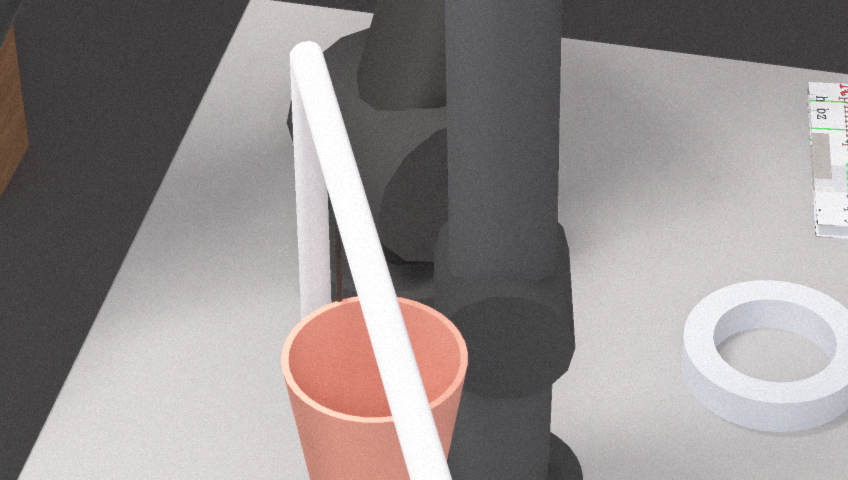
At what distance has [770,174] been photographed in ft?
5.56

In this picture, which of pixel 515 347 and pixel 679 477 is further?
pixel 679 477

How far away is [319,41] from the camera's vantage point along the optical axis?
1.81 meters

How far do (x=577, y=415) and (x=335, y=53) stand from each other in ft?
0.89

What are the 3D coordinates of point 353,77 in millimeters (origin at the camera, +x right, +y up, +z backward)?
(-44, 100, -1533)

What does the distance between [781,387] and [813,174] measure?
0.24 meters

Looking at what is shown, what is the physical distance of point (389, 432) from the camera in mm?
1029

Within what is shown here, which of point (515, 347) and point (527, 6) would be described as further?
point (515, 347)

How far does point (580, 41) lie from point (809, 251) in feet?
0.90

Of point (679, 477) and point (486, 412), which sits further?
point (679, 477)

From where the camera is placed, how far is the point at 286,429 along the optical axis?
1.51 meters

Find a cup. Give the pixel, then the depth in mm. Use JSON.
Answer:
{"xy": [355, 387], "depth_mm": 1103}

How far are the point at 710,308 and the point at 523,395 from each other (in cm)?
25.6

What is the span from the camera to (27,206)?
3116 mm

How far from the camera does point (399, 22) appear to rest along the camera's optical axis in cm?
148.1

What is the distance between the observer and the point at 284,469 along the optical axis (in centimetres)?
148.0

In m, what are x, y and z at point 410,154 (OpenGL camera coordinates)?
(-0.008, 0.051, -1.482)

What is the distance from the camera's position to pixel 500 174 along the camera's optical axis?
1.25 metres
